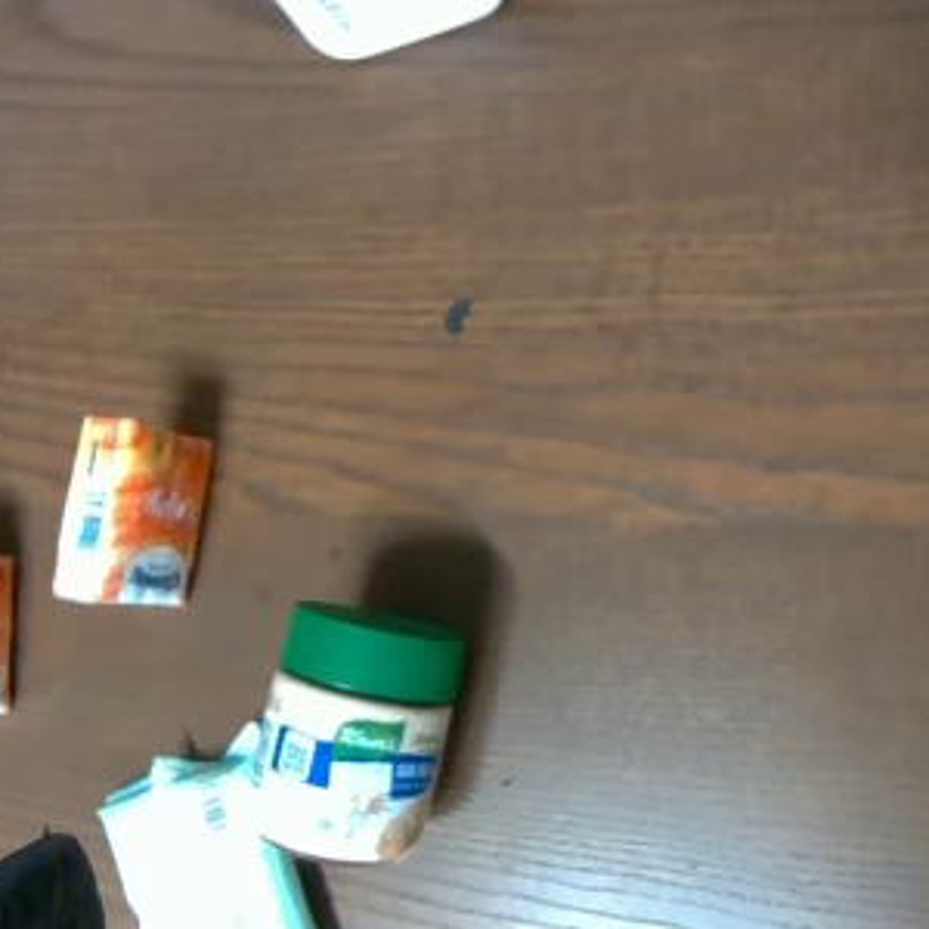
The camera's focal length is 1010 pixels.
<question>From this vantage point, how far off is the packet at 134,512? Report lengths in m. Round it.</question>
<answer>0.40 m.</answer>
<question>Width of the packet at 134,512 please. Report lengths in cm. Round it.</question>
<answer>5 cm.</answer>
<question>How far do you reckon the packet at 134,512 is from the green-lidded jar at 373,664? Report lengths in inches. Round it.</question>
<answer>5 in.</answer>
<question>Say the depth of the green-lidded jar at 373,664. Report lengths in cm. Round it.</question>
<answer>35 cm.</answer>
